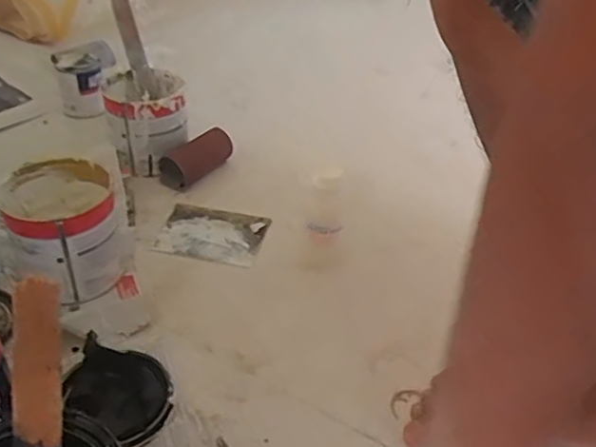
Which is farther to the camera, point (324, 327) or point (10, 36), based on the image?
point (10, 36)

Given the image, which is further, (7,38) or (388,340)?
(7,38)

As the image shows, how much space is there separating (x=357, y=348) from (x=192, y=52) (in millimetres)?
857

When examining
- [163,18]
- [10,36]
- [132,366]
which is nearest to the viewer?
[132,366]

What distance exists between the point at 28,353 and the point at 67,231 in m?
0.220

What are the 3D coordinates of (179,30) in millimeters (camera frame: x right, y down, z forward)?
(-250, -405, 1278)

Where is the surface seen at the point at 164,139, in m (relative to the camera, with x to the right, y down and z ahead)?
(-0.169, -0.107, 0.769)

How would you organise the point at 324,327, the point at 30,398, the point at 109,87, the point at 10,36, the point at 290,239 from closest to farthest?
the point at 30,398, the point at 324,327, the point at 290,239, the point at 109,87, the point at 10,36

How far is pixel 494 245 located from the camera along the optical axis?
29.7 centimetres

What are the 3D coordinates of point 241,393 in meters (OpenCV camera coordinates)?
(-0.048, 0.146, 0.523)

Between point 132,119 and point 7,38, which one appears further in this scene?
point 7,38

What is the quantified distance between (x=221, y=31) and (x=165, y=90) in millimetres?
554

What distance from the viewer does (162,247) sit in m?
0.674

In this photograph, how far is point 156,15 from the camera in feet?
4.098

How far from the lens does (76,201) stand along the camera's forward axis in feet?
2.099

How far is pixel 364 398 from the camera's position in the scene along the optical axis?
0.530m

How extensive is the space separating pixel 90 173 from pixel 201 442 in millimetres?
298

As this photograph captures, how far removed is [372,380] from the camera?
1.801ft

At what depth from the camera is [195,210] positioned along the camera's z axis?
73.3cm

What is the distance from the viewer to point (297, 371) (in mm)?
553

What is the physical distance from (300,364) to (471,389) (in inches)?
10.69

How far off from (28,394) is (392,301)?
14.72 inches

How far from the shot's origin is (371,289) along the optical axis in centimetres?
63.6
